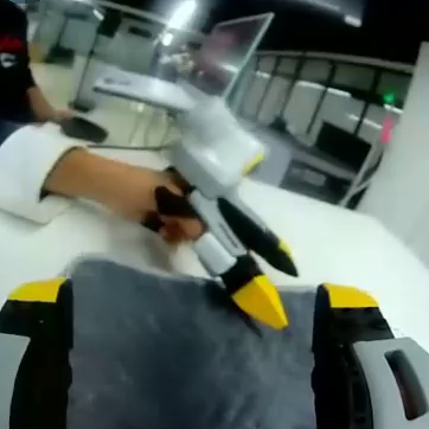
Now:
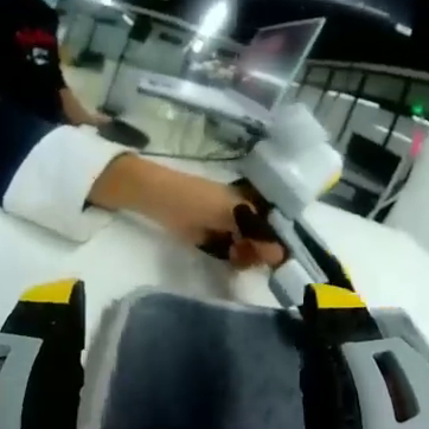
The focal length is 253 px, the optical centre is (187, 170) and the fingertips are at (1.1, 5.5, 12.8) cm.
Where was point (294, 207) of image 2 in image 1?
[213, 189]
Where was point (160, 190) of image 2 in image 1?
[108, 177]
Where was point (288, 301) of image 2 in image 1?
[211, 271]
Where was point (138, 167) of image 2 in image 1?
[86, 160]
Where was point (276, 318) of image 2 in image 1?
[205, 286]
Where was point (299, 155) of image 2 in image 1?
[215, 143]
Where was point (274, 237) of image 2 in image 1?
[194, 214]
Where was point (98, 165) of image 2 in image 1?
[51, 160]
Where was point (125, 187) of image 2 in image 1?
[76, 178]
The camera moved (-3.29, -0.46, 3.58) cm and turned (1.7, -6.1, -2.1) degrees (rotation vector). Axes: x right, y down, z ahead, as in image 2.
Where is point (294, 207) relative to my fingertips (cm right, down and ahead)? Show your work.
Same point in image 1: (213, 189)
Lens distortion: too large to triangulate
Estimated depth: about 17.8 cm
Right of the camera: about 8.1 cm
Down from the camera: about 2.9 cm
Offset = (right, down, depth) - fingertips = (8.1, 2.9, 17.8) - (1.1, 5.5, 12.8) = (7.0, -2.6, 5.0) cm
Between the fingers? no
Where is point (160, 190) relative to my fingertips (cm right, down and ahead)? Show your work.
Same point in image 1: (108, 177)
Lens distortion: too large to triangulate
Estimated depth: about 22.3 cm
Right of the camera = (x - centre x) * depth / focal length = (160 - 187) * 22.3 / 253 = -2.4 cm
Down from the camera = (y - centre y) * depth / focal length = (190 - 170) * 22.3 / 253 = 1.8 cm
Offset = (right, down, depth) - fingertips = (-2.4, 1.8, 22.3) - (1.1, 5.5, 12.8) = (-3.5, -3.7, 9.5) cm
Between the fingers? no
